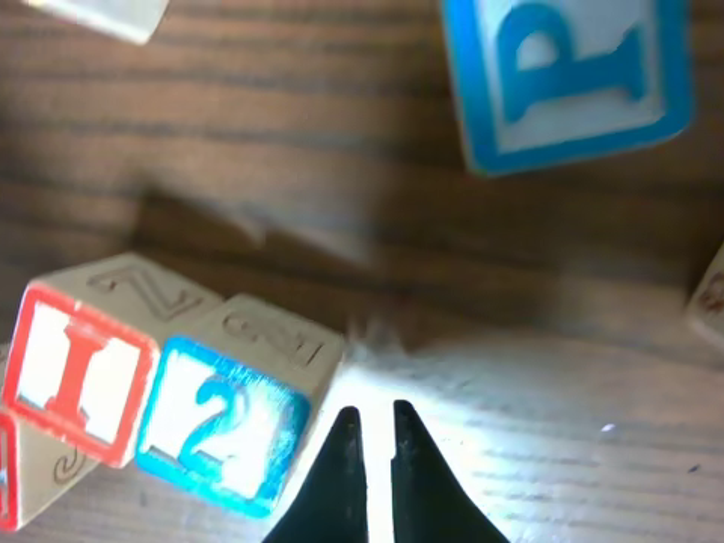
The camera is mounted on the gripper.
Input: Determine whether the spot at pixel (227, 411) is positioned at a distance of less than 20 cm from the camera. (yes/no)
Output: Yes.
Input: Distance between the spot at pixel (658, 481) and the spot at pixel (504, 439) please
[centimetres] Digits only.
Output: 3.4
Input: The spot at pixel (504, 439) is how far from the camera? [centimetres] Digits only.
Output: 11.2
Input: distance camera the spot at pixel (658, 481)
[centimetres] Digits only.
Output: 10.8
